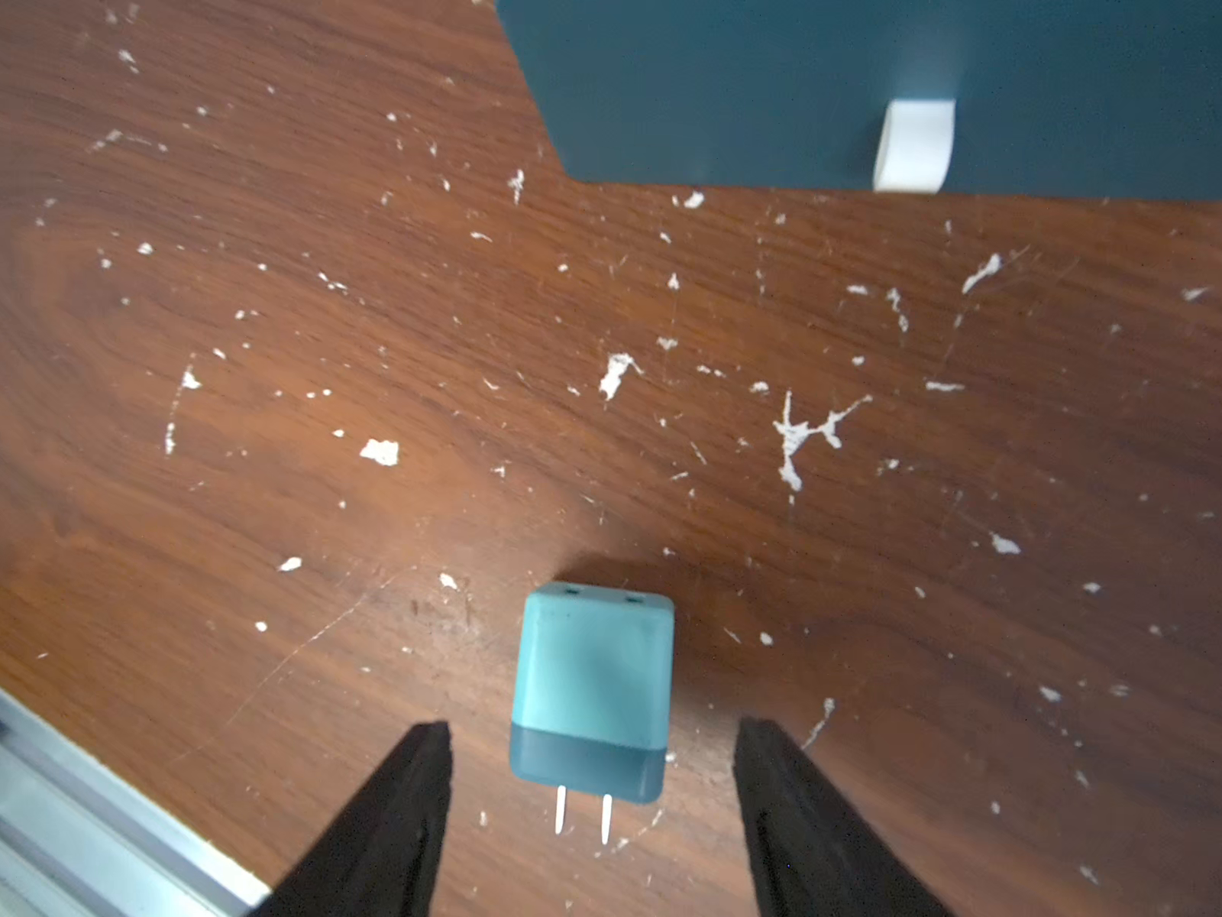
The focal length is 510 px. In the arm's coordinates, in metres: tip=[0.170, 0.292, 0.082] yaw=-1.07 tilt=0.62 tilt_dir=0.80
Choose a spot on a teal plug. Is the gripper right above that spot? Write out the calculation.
Teal plug: at (591, 698)
Where the gripper would land: (612, 698)
Offset right in the picture ≈ -0.006 m
Offset up in the picture ≈ 0.000 m
Picture right, in the arm's axes = (cos(yaw), sin(yaw)) = (cos(-1.07), sin(-1.07)) = (0.480, -0.877)
Picture up, in the arm's axes = (-sin(yaw), cos(yaw)) = (0.877, 0.480)
Move = offset right × picture right + offset up × picture up = -0.006 × (0.480, -0.877) + 0.000 × (0.877, 0.480) = (-0.003, 0.005) m
Goal = tip + move = (0.170, 0.292) + (-0.003, 0.005) = (0.167, 0.297) m
Length of the move = √((-0.003)² + 0.005²) = 0.006 m
Lined up (within 0.02 m)? 0.006 < 0.02, so yes
